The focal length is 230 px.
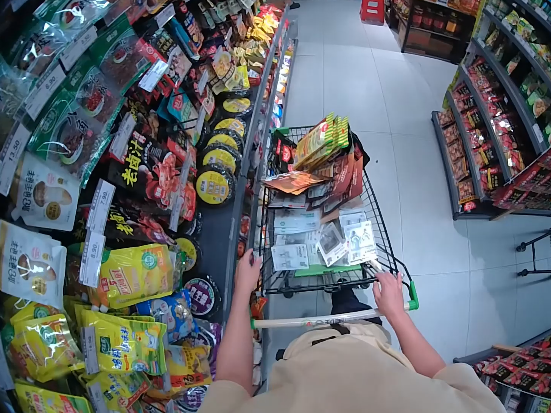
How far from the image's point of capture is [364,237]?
88.8 cm

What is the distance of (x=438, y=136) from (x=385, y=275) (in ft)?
5.806

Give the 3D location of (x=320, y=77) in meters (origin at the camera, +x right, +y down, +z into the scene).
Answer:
(0.452, -1.400, 2.197)

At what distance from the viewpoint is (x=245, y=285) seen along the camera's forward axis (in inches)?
24.49

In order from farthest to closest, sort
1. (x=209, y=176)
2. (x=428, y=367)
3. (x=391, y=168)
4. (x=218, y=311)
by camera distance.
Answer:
(x=391, y=168) → (x=209, y=176) → (x=218, y=311) → (x=428, y=367)

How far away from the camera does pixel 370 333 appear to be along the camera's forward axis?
504 millimetres

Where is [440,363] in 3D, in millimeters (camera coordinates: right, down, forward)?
(361, 363, 335)

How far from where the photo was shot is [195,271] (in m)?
1.056

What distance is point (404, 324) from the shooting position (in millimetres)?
465

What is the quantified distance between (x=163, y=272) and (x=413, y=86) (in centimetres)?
274.7

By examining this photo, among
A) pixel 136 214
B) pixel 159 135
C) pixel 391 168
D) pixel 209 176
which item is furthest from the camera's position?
pixel 391 168

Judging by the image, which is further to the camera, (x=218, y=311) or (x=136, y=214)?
(x=218, y=311)

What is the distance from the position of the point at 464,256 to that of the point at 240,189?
5.788 ft

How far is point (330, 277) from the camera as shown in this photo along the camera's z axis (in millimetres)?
1447

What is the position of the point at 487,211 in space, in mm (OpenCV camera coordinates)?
(1753, 40, 1336)

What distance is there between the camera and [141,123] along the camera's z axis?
2.052 feet

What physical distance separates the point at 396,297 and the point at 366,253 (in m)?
0.347

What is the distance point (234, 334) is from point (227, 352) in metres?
0.049

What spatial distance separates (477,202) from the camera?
48.54 inches

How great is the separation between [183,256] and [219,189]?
359 mm

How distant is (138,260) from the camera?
47.3 centimetres

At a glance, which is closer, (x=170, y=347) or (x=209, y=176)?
(x=170, y=347)
